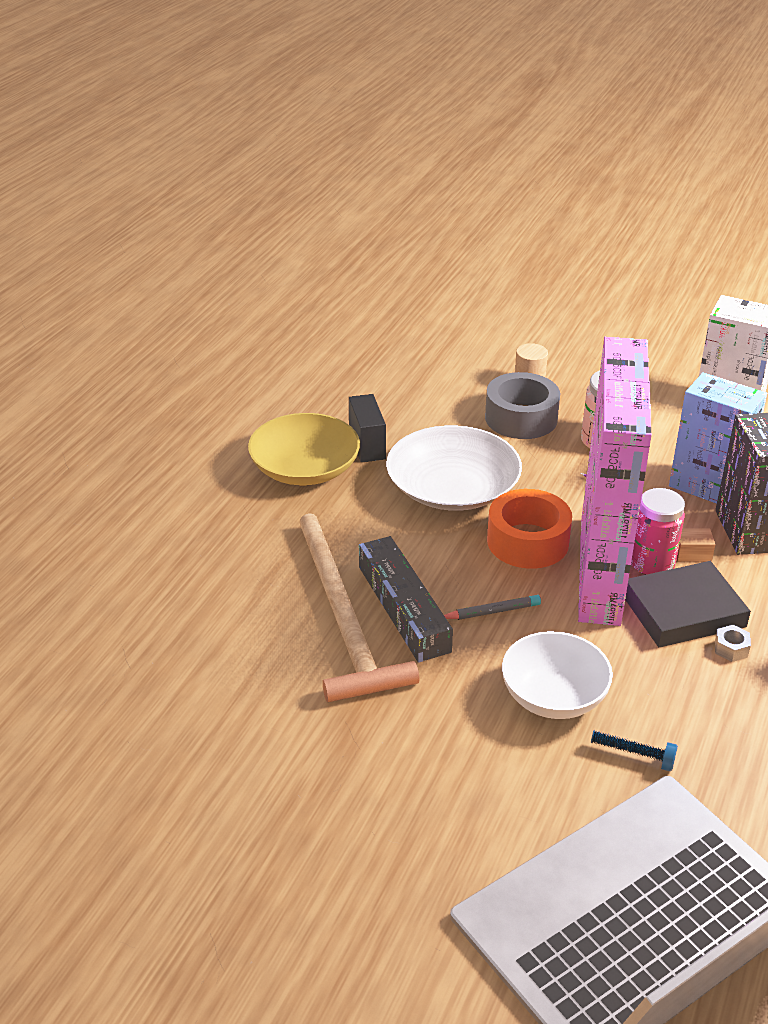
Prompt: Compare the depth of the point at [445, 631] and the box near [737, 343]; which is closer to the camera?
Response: the point at [445, 631]

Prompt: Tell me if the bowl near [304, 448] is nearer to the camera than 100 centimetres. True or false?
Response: false

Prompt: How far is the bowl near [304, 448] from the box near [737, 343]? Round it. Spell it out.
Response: sixty-five centimetres

